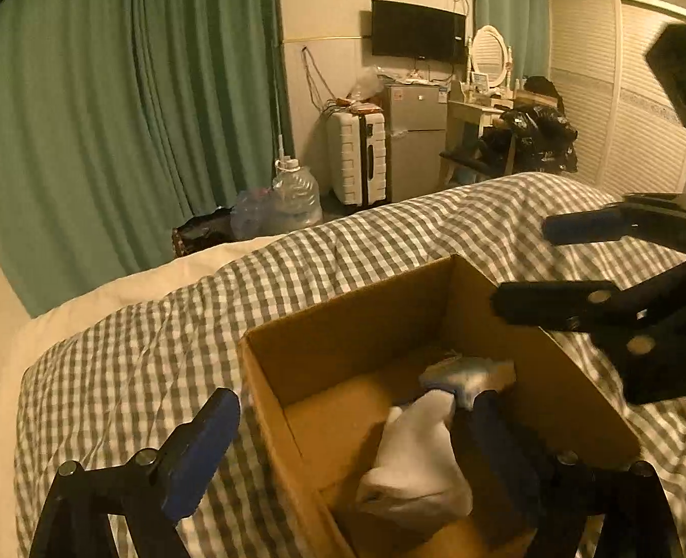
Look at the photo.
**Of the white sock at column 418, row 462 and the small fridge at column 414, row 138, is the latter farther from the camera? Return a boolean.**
true

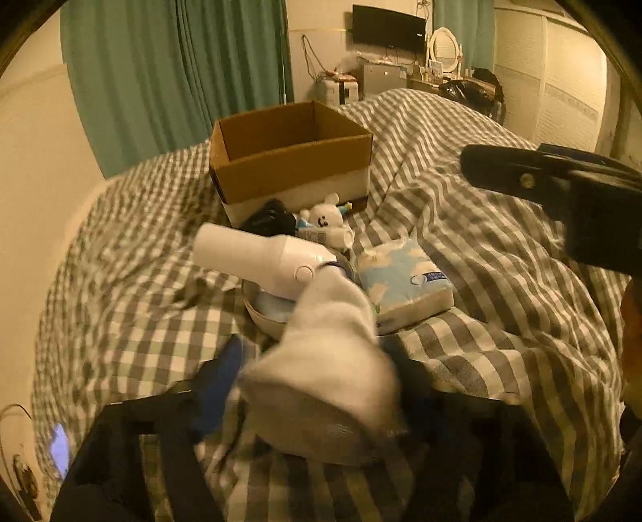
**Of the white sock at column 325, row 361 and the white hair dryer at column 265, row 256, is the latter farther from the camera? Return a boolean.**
true

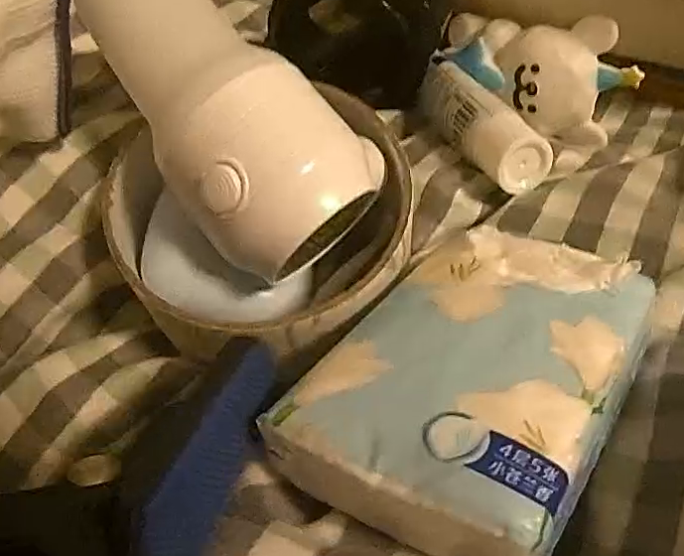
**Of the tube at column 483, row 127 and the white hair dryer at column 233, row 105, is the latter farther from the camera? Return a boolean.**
false

